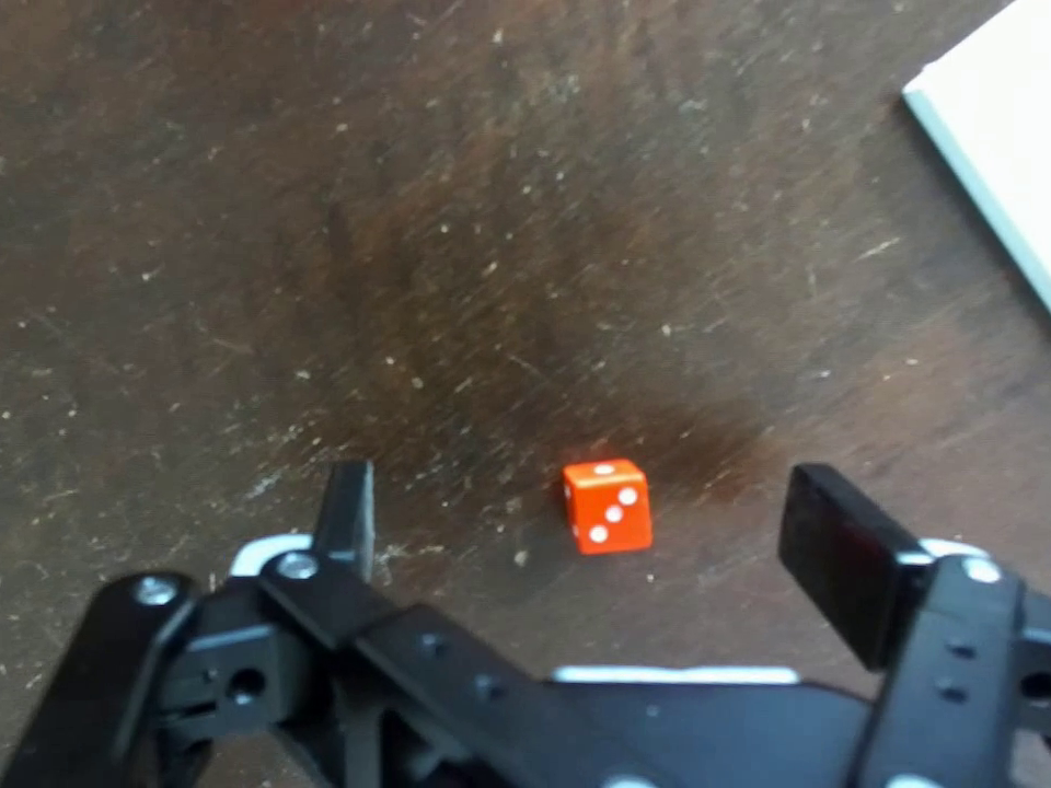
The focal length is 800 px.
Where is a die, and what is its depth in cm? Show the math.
Position in the image: (604, 509)
Edge pixels: (602, 461), (613, 553)
Size in the image = sqrt((613 - 602)^2 + (553 - 461)^2) = 93 px
Actual size: about 1.9 cm
Distance from the camera = focal length * actual size / size in the image = 800 * 1.9 / 93 = 16.3 cm
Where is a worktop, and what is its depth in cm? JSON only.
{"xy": [70, 264], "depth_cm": 17.3}
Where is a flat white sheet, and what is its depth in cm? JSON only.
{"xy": [1032, 176], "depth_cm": 16.7}
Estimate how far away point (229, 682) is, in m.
0.114
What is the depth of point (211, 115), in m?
0.168
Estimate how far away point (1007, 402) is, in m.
0.177
